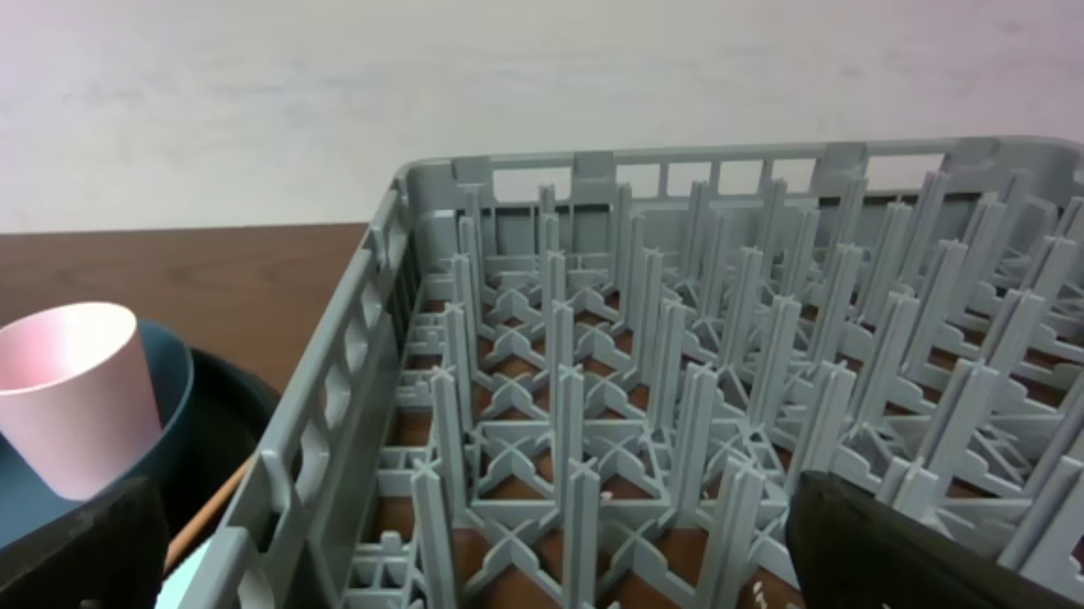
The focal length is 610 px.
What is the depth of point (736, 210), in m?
0.439
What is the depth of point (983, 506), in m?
0.267
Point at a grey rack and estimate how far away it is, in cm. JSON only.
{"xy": [627, 343], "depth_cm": 40.6}
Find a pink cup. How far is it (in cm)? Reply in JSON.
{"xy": [60, 390], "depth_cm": 27.2}
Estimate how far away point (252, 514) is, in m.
0.190
